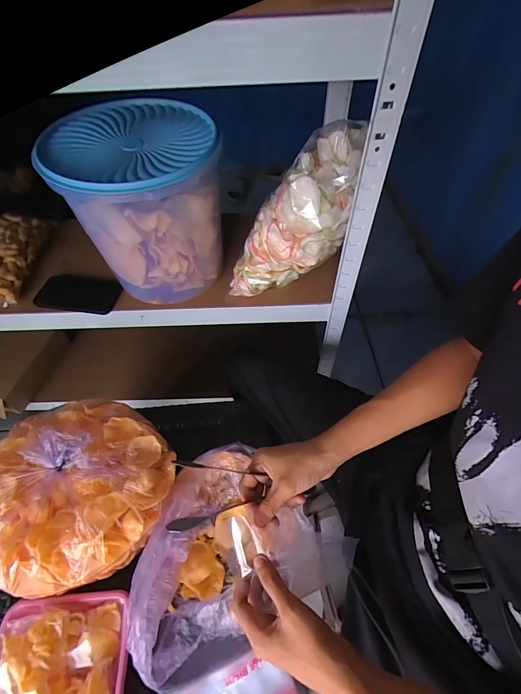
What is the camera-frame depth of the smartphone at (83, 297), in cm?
62.8
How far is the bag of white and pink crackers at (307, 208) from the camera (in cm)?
52.2
